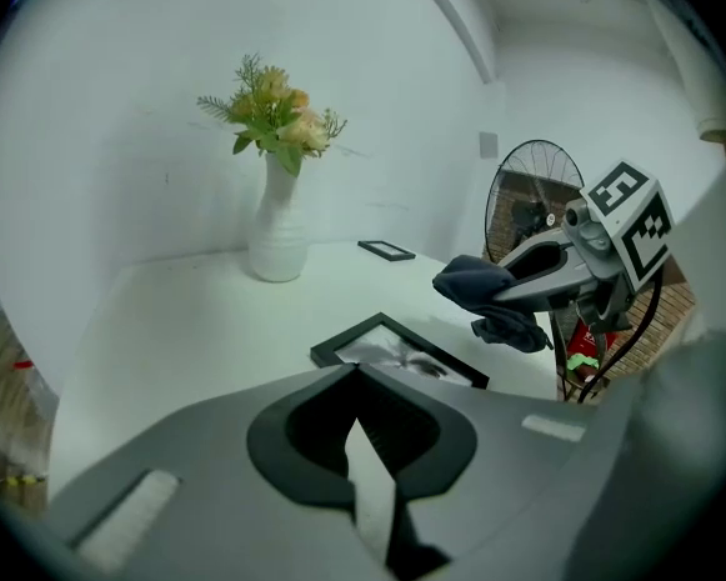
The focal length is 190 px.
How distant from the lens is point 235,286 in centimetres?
25.8

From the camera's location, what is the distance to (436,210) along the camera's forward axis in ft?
3.257

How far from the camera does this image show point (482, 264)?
0.182m

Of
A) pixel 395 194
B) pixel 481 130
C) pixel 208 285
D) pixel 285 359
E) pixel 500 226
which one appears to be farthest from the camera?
pixel 500 226

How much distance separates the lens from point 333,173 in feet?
1.550

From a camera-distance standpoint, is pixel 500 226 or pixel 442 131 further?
pixel 500 226

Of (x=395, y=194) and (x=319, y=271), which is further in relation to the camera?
(x=395, y=194)

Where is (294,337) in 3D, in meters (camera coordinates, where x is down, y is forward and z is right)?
(0.054, 0.199, -0.076)

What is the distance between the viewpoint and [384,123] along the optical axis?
0.501 metres

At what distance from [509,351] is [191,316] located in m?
0.429

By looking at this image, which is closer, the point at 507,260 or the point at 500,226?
the point at 507,260

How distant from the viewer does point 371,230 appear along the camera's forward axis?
0.677 m

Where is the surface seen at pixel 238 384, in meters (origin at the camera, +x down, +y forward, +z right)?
(0.082, 0.134, -0.105)

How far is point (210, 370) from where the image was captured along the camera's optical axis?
135mm

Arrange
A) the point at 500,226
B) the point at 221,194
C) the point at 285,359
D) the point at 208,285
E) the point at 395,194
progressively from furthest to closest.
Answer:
the point at 500,226 > the point at 395,194 > the point at 221,194 > the point at 208,285 > the point at 285,359

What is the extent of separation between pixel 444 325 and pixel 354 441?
210 mm

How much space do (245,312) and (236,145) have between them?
228 millimetres

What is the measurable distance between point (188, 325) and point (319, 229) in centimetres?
42.6

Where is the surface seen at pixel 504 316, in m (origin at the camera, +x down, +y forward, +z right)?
(0.028, 0.166, 0.141)

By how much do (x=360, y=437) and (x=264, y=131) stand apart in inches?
12.88

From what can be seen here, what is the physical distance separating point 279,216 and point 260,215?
3.2 cm

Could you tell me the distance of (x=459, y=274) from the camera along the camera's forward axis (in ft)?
0.613

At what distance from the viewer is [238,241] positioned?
14.87 inches
